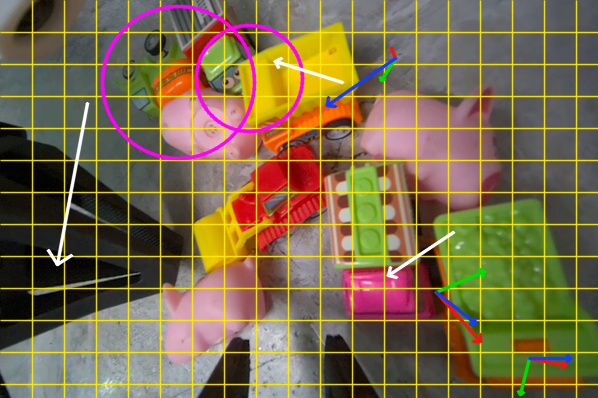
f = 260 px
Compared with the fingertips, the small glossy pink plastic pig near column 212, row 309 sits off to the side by 28 mm left.
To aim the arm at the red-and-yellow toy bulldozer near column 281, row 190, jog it 1 mm left and 48 mm up.
